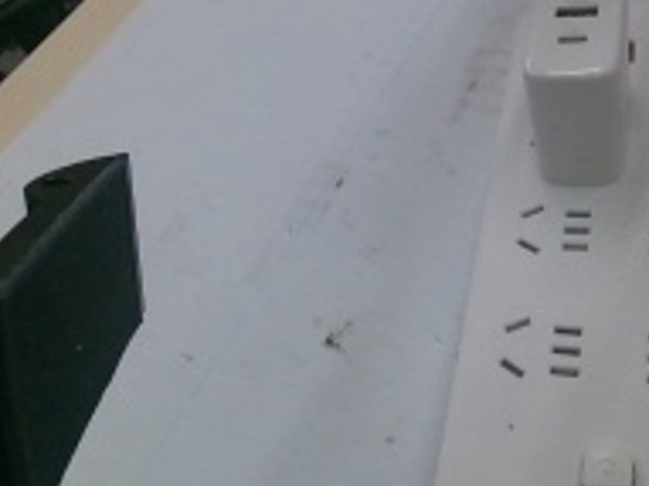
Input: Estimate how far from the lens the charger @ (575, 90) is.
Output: 207 millimeters from the camera.
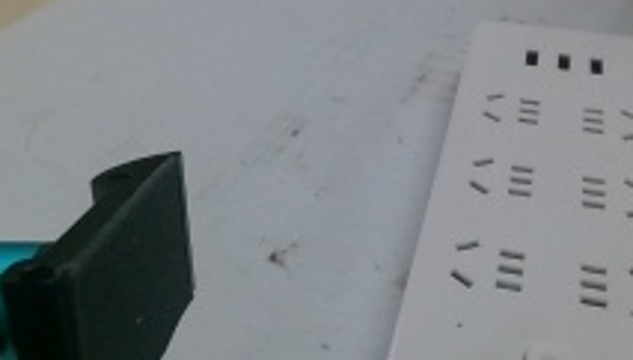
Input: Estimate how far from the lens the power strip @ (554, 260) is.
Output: 198 millimeters from the camera.
